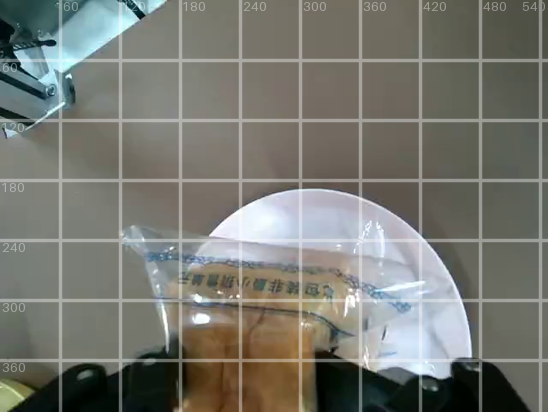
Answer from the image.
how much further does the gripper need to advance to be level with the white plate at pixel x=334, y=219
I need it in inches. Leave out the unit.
2.4
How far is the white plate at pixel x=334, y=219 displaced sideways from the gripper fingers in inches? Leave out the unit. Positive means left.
-1.8
